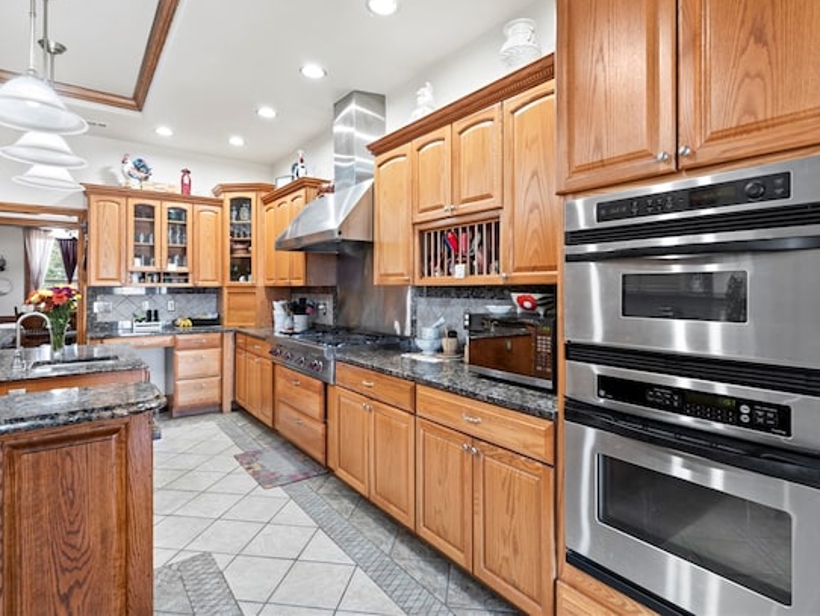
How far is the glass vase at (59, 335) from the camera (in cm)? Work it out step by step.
Opposite edges: (59, 317), (58, 358)
True size ≈ 26.3 cm
Size in the image = √((59 - 58)² + (358 - 317)²) = 41 px
Focal length ≈ 460 px
Distance from the camera = focal length × true size / size in the image = 460 × 26.3 / 41 = 295.1 cm
